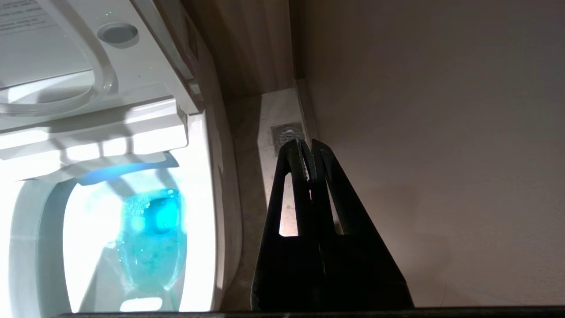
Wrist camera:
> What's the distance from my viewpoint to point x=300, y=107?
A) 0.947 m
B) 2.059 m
A) 0.947 m
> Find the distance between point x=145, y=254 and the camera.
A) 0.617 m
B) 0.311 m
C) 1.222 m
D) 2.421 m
A) 0.617 m
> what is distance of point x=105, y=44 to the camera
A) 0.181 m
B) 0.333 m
B) 0.333 m
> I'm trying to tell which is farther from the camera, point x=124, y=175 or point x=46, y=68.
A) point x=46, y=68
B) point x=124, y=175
B) point x=124, y=175
